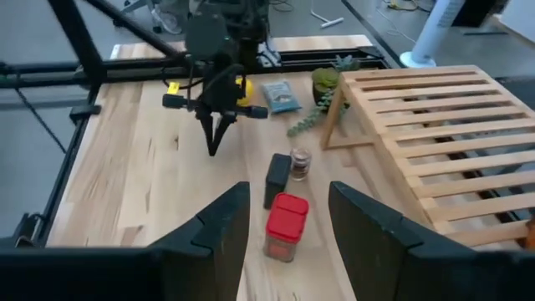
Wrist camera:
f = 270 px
The range from the camera to the red-lidded spice tin at (285, 227) is 0.34 metres.
A ruler laid along the red-lidded spice tin at (285, 227) would read about 0.10 metres.
The physical width of the red-lidded spice tin at (285, 227) comes out to 0.04 metres.
